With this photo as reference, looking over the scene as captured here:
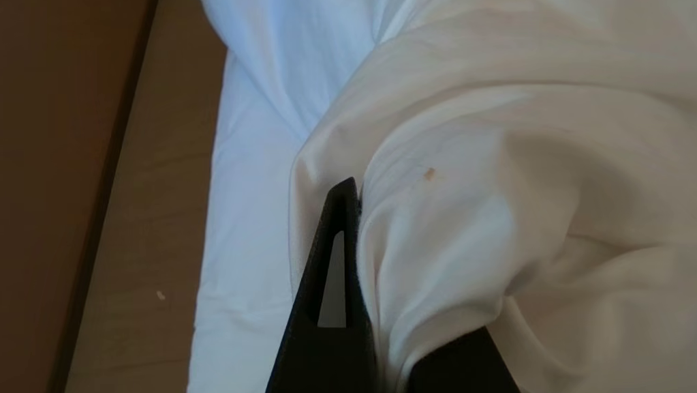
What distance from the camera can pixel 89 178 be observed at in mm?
1259

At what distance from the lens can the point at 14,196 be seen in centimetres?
101.0

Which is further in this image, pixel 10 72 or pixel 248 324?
pixel 10 72

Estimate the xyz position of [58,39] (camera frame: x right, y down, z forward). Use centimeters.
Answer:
(-84.1, -45.6, 126.4)

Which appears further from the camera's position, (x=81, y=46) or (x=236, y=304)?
(x=81, y=46)

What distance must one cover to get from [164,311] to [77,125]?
0.630 metres

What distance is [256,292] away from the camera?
366 mm

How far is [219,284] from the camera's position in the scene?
39.2cm

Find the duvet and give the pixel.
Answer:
[472, 236]

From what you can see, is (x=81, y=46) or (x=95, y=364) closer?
(x=95, y=364)

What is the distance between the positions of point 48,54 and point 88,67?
151 mm

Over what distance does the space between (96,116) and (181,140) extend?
279mm

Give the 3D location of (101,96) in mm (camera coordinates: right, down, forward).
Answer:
(-787, -317, 1387)

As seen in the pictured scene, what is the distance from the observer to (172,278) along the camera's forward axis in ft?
3.564

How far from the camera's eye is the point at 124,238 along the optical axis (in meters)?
1.196

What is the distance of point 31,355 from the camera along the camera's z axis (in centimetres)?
95.9

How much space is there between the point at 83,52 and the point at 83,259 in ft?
2.134

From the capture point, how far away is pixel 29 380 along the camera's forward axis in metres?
0.938
